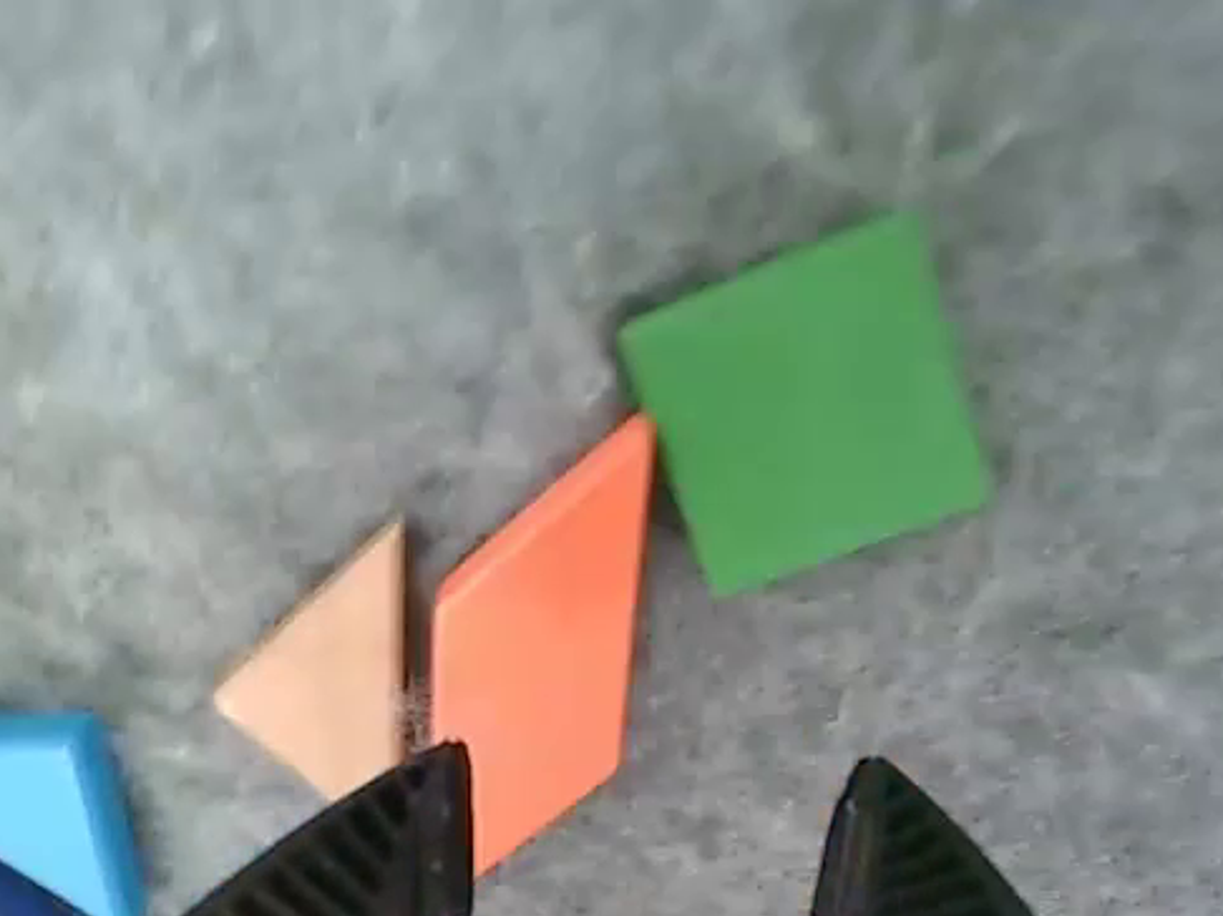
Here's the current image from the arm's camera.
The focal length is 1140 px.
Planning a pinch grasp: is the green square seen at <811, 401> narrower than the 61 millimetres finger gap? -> yes
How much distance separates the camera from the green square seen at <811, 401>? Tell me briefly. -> It's about 136 millimetres away.
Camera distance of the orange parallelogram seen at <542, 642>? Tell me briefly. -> 148 millimetres from the camera.
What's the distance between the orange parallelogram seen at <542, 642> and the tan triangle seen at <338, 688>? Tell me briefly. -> 28 millimetres or so.
